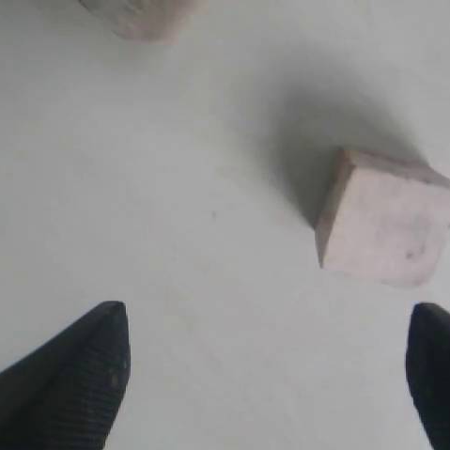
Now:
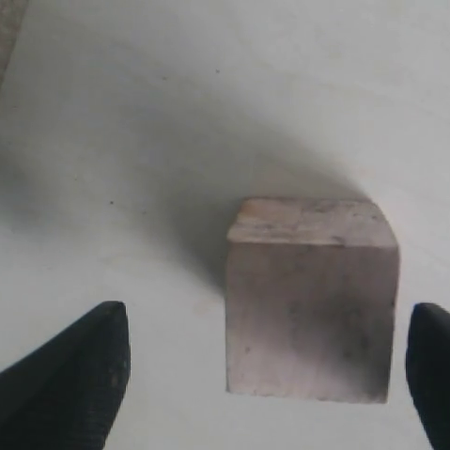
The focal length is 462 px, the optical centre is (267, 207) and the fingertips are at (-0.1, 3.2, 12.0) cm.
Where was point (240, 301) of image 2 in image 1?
[349, 207]
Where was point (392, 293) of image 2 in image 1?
out of view
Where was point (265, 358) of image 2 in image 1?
[355, 248]
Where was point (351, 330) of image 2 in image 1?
[418, 239]
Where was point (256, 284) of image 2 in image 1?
[364, 198]
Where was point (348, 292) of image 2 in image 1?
[423, 215]
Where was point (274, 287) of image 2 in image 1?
[377, 202]
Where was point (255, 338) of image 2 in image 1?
[352, 233]
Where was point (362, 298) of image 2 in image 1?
[432, 220]
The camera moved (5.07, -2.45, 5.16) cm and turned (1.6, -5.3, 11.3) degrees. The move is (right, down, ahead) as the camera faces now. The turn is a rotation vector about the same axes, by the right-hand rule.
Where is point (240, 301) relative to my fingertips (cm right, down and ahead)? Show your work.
Match in image 1: (349, 207)
Lens distortion: small
Without the rotation = (349, 207) rotated by (-1.6, 5.3, -11.3) degrees = (393, 199)
Disparity in x = 393 - 240 = 153 px
Pixels from centre = 393 - 267 = 126 px
Depth = (focal length · move right - pixels from centre · move ahead) / disparity = (462 · 5.07 - 126 · 5.16) / 153 = (2342.34 - 650.16) / 153 = 1692.18 / 153 = 11.1 cm
Right of the camera = (x - centre x) · depth / focal length = (240 - 267) · 11.1 / 462 = -0.6 cm
Down from the camera = (y - centre y) · depth / focal length = (301 - 207) · 11.1 / 462 = 2.3 cm
Offset = (right, down, depth) - fingertips = (-0.6, 2.3, 11.1) - (-0.1, 3.2, 12.0) = (-0.5, -0.9, -0.9) cm
Would the fingertips close on that exact spot? maybe
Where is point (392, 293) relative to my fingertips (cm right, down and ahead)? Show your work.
Match in image 1: out of view, so can't triangulate
Depth by eye ≈ 10.2 cm
Right of the camera = (x - centre x) · depth / focal length = (392 - 267) · 10.2 / 462 = 2.8 cm
Down from the camera = (y - centre y) · depth / focal length = (293 - 207) · 10.2 / 462 = 1.9 cm
Offset = (right, down, depth) - fingertips = (2.8, 1.9, 10.2) - (-0.1, 3.2, 12.0) = (2.9, -1.3, -1.8) cm
Would the fingertips close on that exact spot? no
